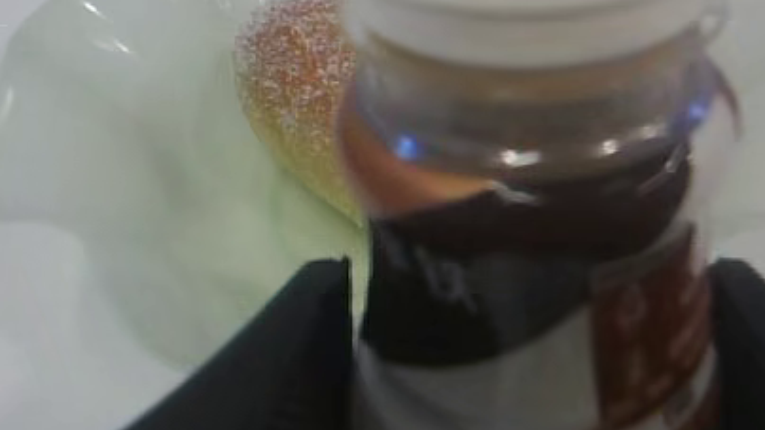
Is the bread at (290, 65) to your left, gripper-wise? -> Yes.
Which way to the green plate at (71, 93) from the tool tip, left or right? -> Left.
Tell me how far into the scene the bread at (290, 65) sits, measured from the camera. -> Approx. 23.9 cm.
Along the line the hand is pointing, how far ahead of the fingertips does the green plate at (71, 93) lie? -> Approx. 13.0 cm.
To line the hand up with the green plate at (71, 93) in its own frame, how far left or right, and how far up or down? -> Left: 12.0 cm / down: 2.0 cm.
